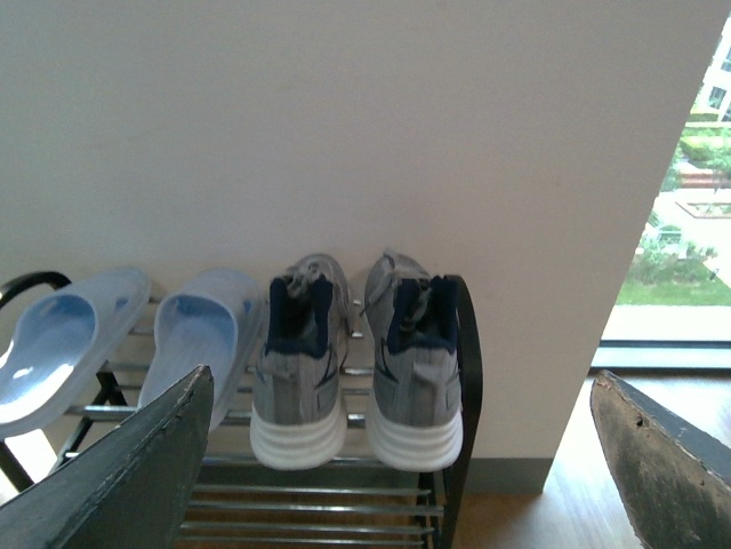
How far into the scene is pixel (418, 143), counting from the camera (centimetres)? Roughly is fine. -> About 46 centimetres.
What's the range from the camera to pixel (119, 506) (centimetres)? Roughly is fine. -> About 7 centimetres.
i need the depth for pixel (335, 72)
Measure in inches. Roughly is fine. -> About 17 inches.
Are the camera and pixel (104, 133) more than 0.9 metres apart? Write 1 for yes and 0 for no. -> 0
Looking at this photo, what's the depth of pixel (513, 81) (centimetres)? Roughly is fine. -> About 43 centimetres.
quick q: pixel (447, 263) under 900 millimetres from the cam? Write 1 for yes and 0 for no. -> 1
